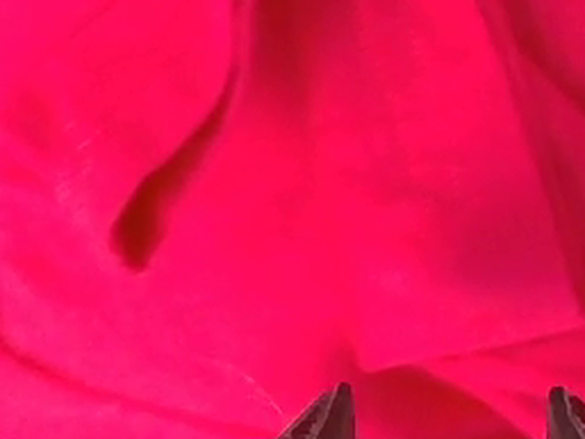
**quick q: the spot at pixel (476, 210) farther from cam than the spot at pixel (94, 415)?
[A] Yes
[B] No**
B

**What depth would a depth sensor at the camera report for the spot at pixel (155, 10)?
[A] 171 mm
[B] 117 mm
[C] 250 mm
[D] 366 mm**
A

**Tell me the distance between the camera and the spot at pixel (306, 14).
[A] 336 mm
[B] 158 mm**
B

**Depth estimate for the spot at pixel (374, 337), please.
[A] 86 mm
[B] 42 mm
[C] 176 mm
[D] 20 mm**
C

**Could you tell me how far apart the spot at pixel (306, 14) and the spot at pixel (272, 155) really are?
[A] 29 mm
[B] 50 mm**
A

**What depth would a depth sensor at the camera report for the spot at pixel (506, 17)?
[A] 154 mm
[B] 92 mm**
A

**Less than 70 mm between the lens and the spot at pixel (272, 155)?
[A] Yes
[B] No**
B

